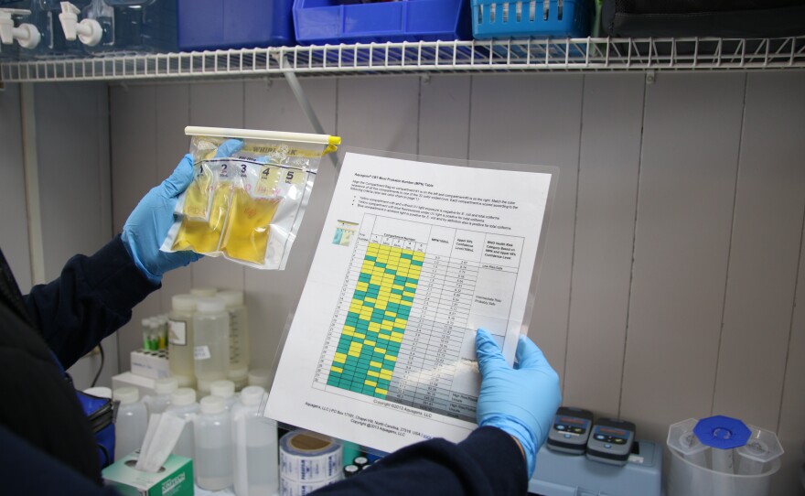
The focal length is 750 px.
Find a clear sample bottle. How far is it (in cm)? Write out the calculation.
Pixel: (181, 339)
Endpoints: (181, 295), (182, 386)
Span in pixels = √((182 - 181)² + (386 - 295)²) = 91 px
Real span ≈ 15.5 cm
Depth = focal length · real span / span in pixels = 750 · 15.5 / 91 = 127.7 cm
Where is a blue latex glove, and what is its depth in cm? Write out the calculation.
Pixel: (518, 393)
Endpoints: (481, 328), (532, 473)
Span in pixels = √((532 - 481)² + (473 - 328)²) = 154 px
Real span ≈ 15.1 cm
Depth = focal length · real span / span in pixels = 750 · 15.1 / 154 = 73.5 cm
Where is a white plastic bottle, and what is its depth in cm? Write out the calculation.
Pixel: (210, 341)
Endpoints: (208, 393), (211, 297)
Span in pixels = √((211 - 208)² + (393 - 297)²) = 96 px
Real span ≈ 16.2 cm
Depth = focal length · real span / span in pixels = 750 · 16.2 / 96 = 126.6 cm
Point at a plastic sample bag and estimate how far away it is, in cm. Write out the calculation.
Pixel: (247, 194)
Endpoints: (165, 251), (327, 135)
Span in pixels = √((327 - 165)² + (251 - 135)²) = 199 px
Real span ≈ 22.7 cm
Depth = focal length · real span / span in pixels = 750 · 22.7 / 199 = 85.6 cm
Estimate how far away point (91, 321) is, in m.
0.91
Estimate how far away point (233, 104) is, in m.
1.31
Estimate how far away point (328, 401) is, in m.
0.79
